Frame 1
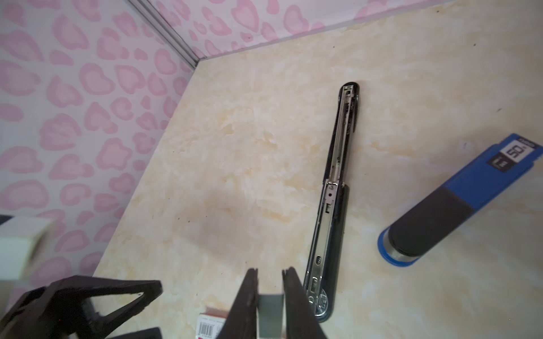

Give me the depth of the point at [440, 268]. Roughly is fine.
Close to 182 mm.

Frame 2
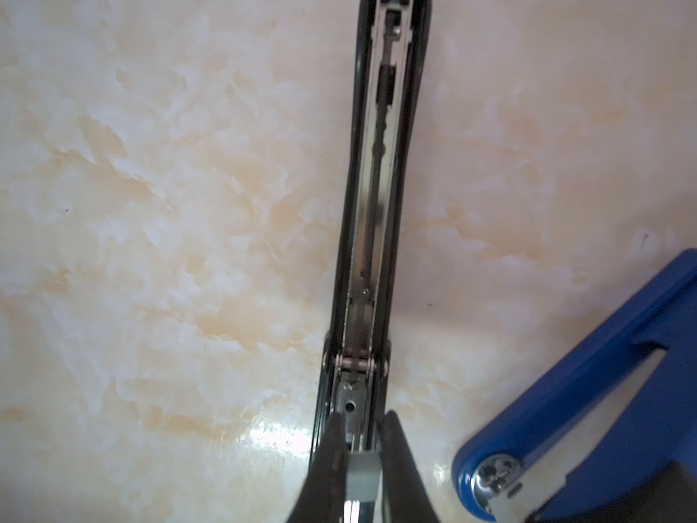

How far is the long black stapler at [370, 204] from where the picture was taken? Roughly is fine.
The depth is 115 mm.

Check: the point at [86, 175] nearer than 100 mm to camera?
no

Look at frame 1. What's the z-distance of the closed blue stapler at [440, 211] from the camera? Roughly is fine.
Around 150 mm.

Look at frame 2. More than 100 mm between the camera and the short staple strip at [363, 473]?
no

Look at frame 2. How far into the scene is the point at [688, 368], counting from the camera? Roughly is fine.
The camera is 97 mm from the point at [688, 368].

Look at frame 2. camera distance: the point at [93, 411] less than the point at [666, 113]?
no

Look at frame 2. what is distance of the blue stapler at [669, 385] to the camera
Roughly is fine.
Looks like 97 mm.

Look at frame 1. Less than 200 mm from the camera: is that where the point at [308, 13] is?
no

